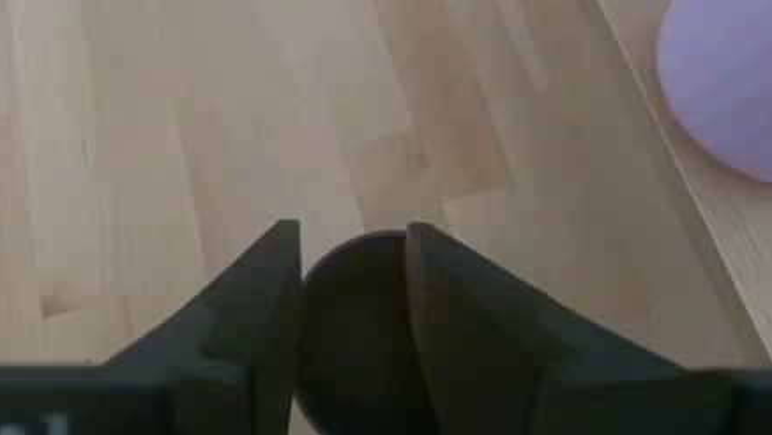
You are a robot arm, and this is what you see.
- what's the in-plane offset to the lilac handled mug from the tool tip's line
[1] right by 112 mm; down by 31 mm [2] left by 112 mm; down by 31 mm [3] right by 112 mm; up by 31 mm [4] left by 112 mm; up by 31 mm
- 3
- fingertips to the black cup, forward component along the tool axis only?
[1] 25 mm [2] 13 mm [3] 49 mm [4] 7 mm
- 3
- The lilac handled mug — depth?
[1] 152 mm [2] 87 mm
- 1
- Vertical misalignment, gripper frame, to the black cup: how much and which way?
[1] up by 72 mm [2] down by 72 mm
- 2
